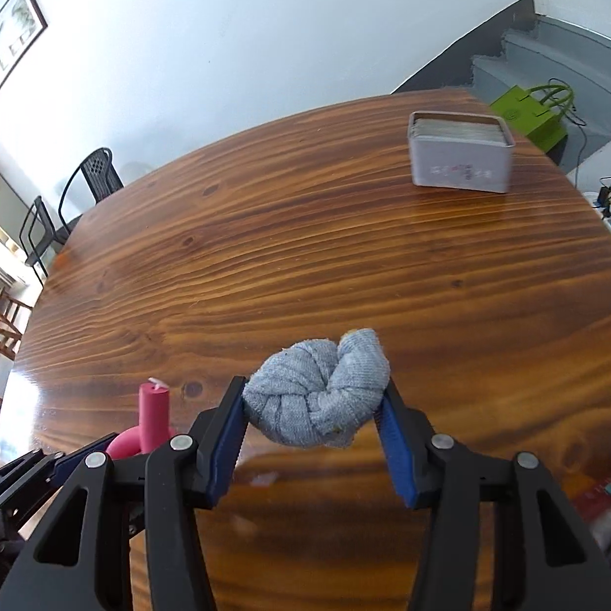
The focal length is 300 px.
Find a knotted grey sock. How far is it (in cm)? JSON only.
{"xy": [312, 393], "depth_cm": 10.2}
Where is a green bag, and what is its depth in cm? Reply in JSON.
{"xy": [534, 118], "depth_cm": 62.2}
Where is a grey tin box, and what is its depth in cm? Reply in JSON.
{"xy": [446, 162], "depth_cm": 25.6}
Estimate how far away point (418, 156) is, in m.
0.264
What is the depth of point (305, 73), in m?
1.290
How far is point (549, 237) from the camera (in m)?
0.213
